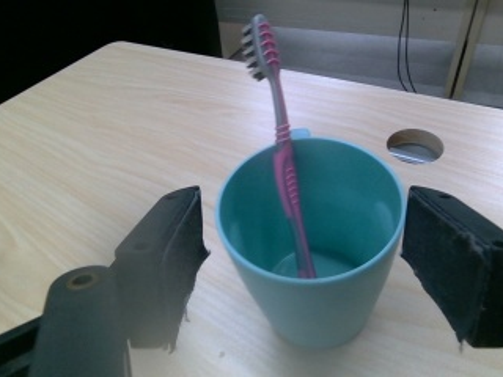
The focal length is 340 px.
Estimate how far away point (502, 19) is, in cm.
114.3
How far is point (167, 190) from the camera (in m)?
0.322
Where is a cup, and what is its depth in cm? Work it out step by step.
Pixel: (318, 310)
Edge pixels: (217, 206), (389, 267)
Apparent span = √((389 − 217)² + (267 − 206)²) = 182 px
Physical span ≈ 8.1 cm
Distance = focal length × physical span / apparent span = 340 × 8.1 / 182 = 15.1 cm
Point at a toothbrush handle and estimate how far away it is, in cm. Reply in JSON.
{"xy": [285, 168], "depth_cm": 18.5}
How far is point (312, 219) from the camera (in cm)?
22.4
